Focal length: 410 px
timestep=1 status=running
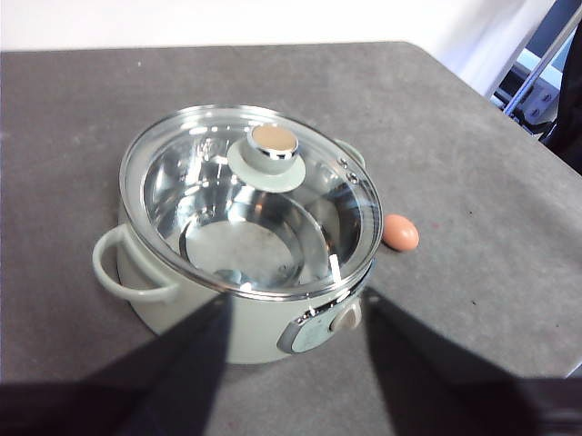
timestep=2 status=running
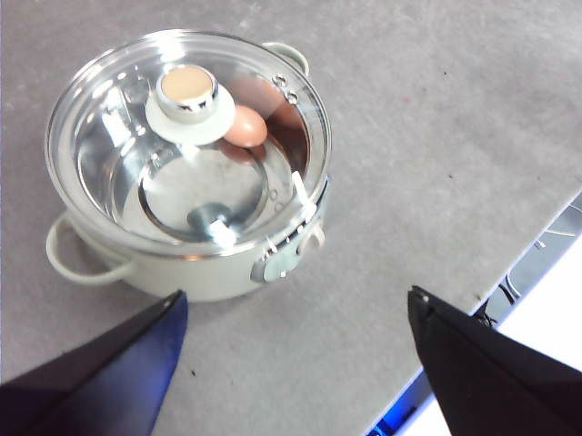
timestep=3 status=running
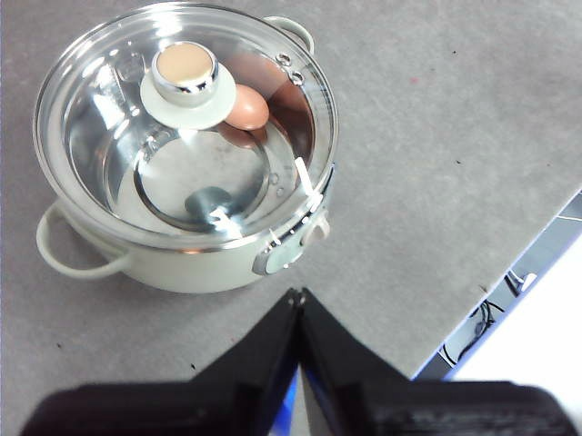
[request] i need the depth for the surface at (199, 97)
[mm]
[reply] Roughly 294 millimeters
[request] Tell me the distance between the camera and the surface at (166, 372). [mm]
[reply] Roughly 390 millimeters
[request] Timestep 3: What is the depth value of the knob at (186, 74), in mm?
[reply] Roughly 287 millimeters
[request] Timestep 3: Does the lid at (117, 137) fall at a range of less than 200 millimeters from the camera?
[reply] Nope
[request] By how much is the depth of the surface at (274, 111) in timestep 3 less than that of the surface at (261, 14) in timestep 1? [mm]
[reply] 385 millimeters
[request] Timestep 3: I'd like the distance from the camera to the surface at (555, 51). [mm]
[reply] Roughly 621 millimeters
